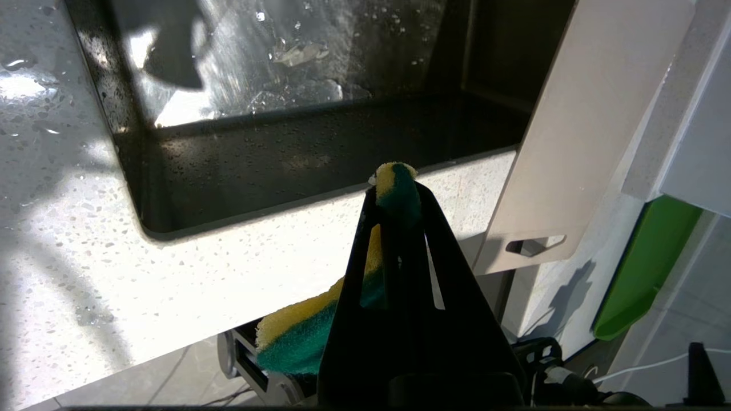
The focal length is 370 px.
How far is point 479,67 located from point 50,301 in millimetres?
595

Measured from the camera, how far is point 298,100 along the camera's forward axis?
489 millimetres

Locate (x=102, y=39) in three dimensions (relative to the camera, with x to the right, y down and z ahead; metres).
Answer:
(-0.209, -0.135, 0.288)

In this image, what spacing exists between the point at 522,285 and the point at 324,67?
47.8 centimetres

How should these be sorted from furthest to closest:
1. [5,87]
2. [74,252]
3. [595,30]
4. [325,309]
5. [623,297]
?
[623,297], [595,30], [74,252], [5,87], [325,309]

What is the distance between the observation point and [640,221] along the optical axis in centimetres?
72.7

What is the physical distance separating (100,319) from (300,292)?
15.3 cm

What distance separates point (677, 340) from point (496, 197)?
3.179 feet

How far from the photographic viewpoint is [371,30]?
509 millimetres

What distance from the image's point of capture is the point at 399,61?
0.546m

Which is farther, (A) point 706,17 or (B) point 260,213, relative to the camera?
(A) point 706,17

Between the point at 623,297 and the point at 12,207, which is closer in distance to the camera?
the point at 12,207

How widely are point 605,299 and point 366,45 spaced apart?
0.744 metres

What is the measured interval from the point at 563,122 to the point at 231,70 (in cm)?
40.3

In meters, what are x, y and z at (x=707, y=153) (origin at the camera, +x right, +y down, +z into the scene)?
(0.487, -0.082, 0.530)

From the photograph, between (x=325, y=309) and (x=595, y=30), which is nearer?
(x=325, y=309)

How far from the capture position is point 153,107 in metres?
0.401

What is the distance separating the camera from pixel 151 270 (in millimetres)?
263

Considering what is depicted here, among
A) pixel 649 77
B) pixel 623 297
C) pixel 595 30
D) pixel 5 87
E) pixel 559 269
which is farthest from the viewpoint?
pixel 623 297

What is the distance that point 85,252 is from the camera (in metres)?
0.235

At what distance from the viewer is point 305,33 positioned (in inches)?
18.28

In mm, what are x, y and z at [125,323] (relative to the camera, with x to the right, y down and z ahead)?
(-178, 83, 269)

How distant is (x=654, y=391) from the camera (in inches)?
42.35
